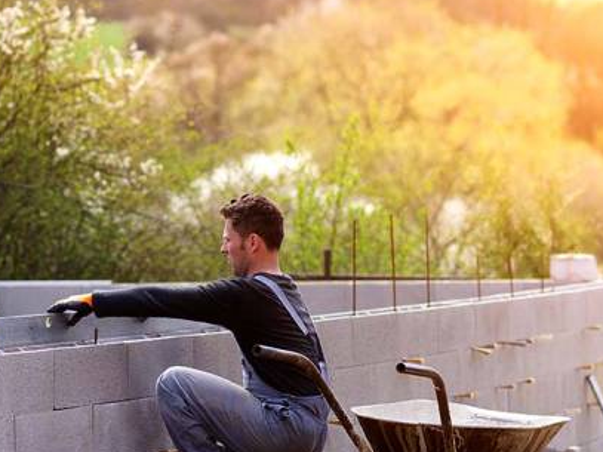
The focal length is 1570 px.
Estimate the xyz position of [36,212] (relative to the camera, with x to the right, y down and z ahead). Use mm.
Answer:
(-2523, -128, 14843)

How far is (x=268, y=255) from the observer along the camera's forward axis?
6498 mm

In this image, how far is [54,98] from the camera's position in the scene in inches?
593

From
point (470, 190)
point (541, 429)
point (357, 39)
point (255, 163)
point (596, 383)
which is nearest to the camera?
point (541, 429)

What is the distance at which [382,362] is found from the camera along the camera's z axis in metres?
8.45

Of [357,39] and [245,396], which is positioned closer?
[245,396]

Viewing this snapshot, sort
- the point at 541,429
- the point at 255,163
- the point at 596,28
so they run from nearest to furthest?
the point at 541,429 < the point at 255,163 < the point at 596,28

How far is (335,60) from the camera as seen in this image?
145 feet

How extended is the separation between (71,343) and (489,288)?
6.07 m

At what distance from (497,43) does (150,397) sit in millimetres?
45766

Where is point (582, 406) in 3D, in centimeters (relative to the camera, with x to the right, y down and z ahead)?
(205, 132, 1147)

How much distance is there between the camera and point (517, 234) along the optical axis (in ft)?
65.6

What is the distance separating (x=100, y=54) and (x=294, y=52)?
30.2 metres

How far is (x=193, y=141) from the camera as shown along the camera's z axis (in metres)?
19.4

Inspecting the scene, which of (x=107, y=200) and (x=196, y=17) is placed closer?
(x=107, y=200)

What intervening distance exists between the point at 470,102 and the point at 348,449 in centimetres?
3709

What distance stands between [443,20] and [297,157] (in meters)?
33.7

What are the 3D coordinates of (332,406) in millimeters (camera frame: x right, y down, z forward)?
(126, 731, 6339)

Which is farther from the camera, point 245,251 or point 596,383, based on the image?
point 596,383

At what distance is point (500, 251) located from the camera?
1994 cm

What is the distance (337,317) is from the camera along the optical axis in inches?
316

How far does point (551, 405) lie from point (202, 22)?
54475 millimetres

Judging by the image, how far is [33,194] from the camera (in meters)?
14.7
